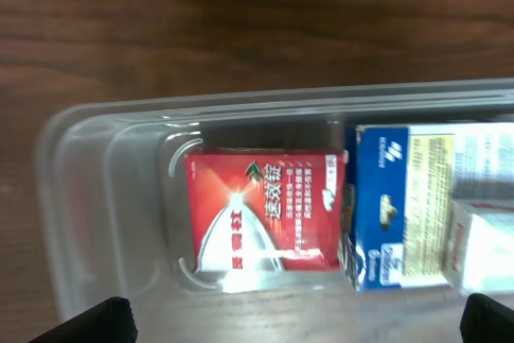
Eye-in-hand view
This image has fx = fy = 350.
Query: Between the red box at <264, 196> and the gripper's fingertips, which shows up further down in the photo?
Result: the gripper's fingertips
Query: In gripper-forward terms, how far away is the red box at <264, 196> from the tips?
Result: 3.8 in
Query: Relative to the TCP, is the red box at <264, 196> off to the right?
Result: no
